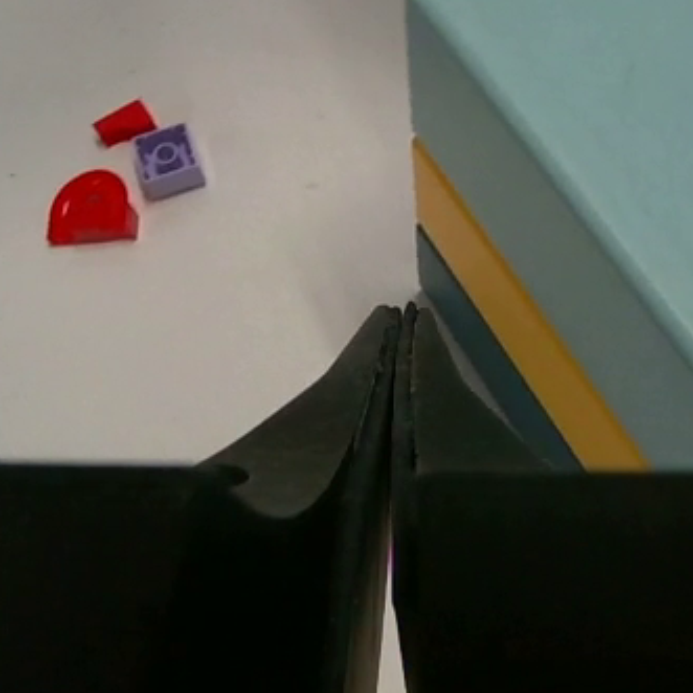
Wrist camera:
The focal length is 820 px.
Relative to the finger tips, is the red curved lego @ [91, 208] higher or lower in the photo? higher
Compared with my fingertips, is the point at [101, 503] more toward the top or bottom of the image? bottom
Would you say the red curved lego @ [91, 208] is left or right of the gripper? left
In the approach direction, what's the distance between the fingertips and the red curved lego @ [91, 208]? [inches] around 8.5 inches
